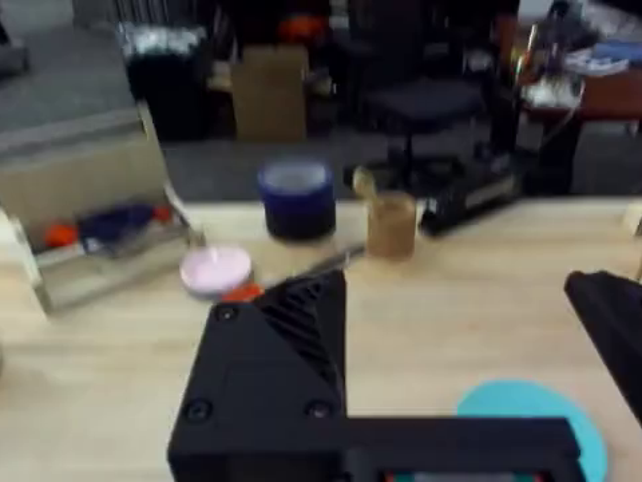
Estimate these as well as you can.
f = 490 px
viewer distance to pixel x=47, y=457: 0.39 m.
viewer distance to pixel x=16, y=28: 5.96 m.
closest to lens, pixel x=447, y=34 or pixel x=419, y=292: Pixel x=419, y=292.
farther item, pixel x=356, y=257 vs pixel x=80, y=44: Pixel x=80, y=44.
pixel x=438, y=50 z-depth: 3.03 m.
pixel x=356, y=257–pixel x=447, y=34 distance: 2.91 m.
distance pixel x=80, y=44 to pixel x=419, y=292: 6.79 m.
